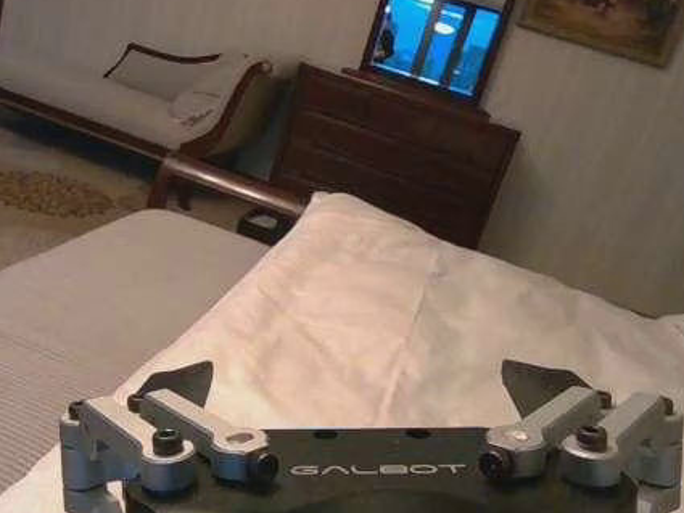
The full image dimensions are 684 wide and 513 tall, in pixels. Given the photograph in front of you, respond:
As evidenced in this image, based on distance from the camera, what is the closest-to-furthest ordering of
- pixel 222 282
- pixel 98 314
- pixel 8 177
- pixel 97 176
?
pixel 98 314 < pixel 222 282 < pixel 8 177 < pixel 97 176

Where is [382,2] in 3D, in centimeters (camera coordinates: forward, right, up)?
(343.5, 22.1, 140.0)

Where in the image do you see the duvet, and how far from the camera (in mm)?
[419, 332], 1113 mm

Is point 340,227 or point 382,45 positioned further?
point 382,45

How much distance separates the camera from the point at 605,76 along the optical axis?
3388mm

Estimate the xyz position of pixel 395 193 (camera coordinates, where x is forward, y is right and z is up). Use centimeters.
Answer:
(324.3, 26.9, 32.2)

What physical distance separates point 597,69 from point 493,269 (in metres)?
2.276

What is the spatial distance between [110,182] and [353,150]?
1.264 m

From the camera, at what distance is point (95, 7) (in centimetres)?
377.3

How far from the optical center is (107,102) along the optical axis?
3.201 metres

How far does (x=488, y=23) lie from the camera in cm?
339.1

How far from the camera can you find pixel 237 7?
363.1 centimetres

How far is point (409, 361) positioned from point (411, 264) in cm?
47.9

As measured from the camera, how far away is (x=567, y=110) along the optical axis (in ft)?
11.382

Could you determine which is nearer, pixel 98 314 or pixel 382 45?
pixel 98 314

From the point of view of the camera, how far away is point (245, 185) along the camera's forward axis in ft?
6.140

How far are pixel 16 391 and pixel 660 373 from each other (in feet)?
3.900

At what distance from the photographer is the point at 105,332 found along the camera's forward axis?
114.6cm
